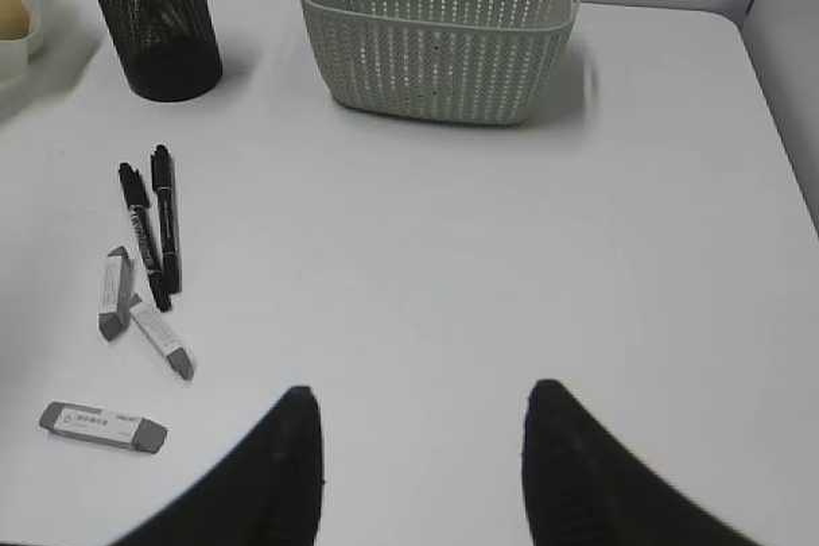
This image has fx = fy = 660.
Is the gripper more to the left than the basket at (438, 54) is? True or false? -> True.
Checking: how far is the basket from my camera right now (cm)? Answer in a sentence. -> From the look of it, the basket is 46.5 centimeters from the camera.
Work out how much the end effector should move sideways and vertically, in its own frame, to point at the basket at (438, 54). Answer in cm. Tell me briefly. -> Shift 1.5 centimeters right and 3.7 centimeters up.
